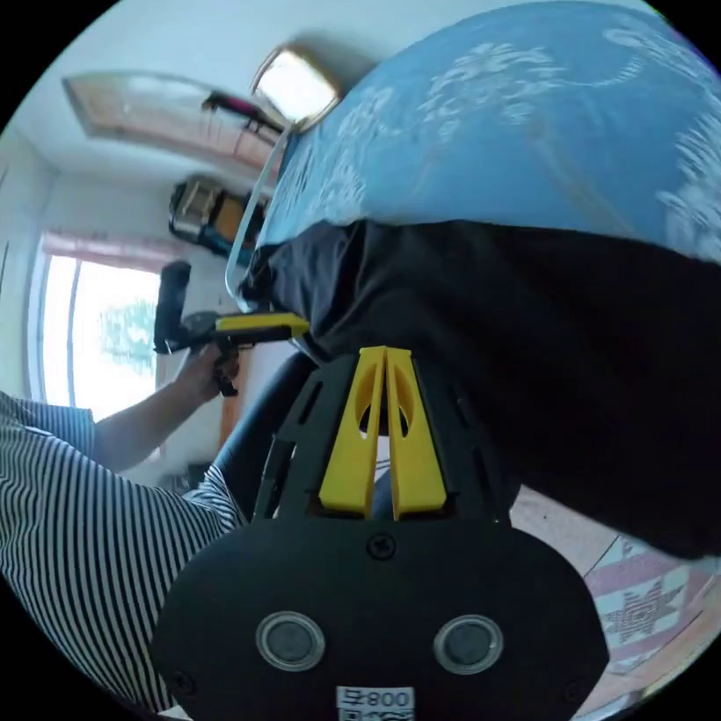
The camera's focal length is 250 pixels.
- How much distance separates the camera from pixel 368,263?
- 38.4 cm
- How much distance separates the camera from pixel 214,276?
- 326.0 cm
- How much distance separates the camera from pixel 268,364?
- 280.5 cm
- How much distance separates the camera from pixel 363,150?
- 52.1 cm
